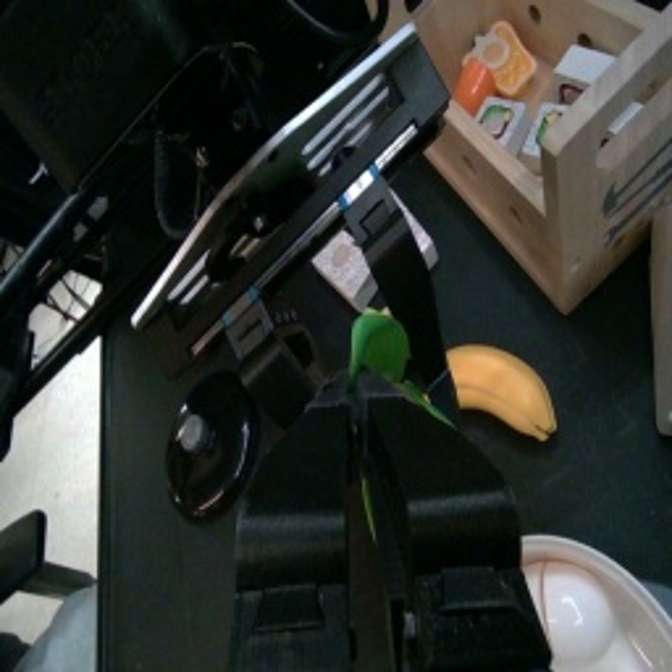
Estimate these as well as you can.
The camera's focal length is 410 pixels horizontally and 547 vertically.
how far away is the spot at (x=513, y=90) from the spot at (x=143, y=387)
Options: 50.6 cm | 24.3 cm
50.6 cm

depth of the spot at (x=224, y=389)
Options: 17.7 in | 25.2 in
17.7 in

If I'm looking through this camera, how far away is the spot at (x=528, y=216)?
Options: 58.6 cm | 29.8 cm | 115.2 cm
29.8 cm

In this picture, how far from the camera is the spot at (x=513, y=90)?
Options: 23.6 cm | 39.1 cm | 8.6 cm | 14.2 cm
39.1 cm

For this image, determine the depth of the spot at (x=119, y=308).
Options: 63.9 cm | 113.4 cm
63.9 cm

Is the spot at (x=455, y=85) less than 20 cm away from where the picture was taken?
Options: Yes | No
No

